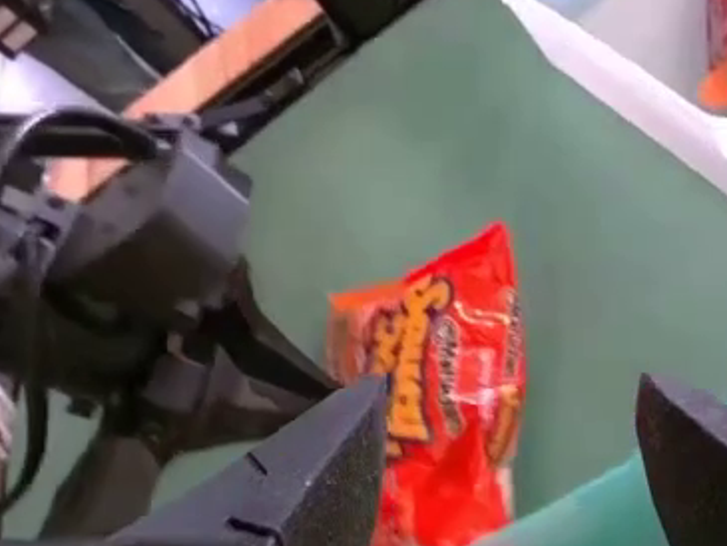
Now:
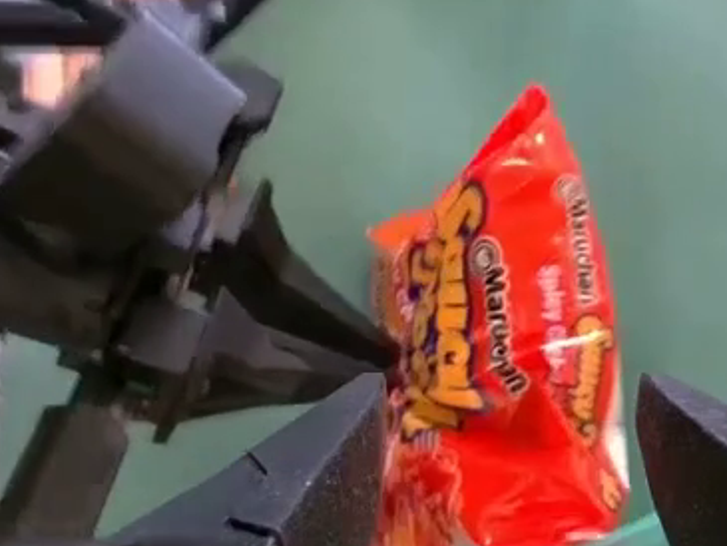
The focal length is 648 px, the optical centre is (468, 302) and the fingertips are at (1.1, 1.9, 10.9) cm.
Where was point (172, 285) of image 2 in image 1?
[173, 343]
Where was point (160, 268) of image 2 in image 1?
[168, 330]
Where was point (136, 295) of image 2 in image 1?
[154, 352]
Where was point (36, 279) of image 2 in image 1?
[77, 341]
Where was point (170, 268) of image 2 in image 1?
[175, 330]
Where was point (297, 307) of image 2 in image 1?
[271, 360]
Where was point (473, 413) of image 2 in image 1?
[420, 444]
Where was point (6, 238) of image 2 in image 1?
[55, 309]
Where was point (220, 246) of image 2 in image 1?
[208, 310]
